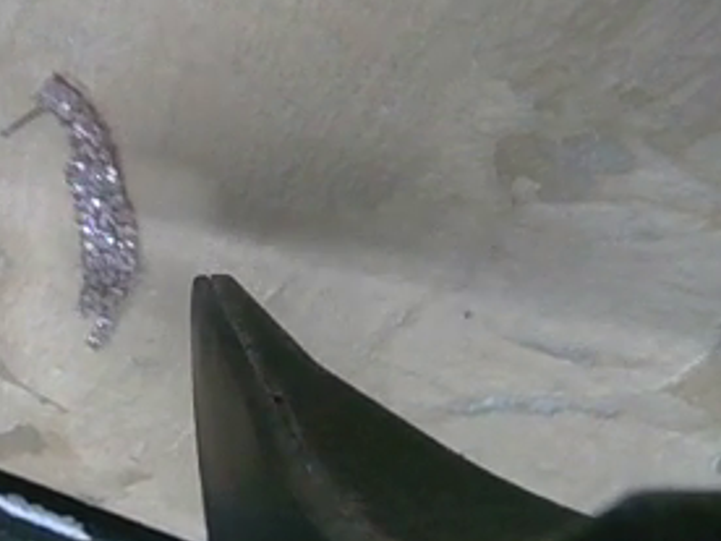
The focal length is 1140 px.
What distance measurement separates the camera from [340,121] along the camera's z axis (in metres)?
0.146

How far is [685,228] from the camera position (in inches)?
5.96

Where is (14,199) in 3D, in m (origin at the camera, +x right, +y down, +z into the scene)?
(-0.051, -0.010, 0.161)

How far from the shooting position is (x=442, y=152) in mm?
148

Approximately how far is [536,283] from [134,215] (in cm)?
5.5

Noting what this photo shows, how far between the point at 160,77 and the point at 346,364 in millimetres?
54

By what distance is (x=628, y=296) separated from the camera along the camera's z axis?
16.0 centimetres

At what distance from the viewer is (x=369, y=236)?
0.518 feet

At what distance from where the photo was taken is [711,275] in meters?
0.156

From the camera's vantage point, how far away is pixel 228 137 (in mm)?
150

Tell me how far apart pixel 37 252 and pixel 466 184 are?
0.064 meters

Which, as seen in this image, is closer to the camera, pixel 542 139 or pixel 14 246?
pixel 542 139

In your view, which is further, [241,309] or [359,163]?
[359,163]

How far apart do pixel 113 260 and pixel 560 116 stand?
0.218 ft

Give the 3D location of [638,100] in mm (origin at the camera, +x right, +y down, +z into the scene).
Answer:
(31, -20, 140)

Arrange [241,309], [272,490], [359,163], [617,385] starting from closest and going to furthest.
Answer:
[272,490] < [241,309] < [359,163] < [617,385]

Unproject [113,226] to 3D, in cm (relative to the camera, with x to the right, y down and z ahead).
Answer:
(-3.6, -0.6, 16.2)

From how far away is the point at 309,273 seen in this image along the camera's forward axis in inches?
6.44

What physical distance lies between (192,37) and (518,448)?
8.1 centimetres

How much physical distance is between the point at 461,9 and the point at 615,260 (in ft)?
0.135

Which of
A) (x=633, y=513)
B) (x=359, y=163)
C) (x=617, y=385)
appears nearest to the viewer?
(x=633, y=513)

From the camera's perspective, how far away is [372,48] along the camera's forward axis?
0.139 meters

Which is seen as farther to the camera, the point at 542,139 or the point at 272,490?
the point at 542,139
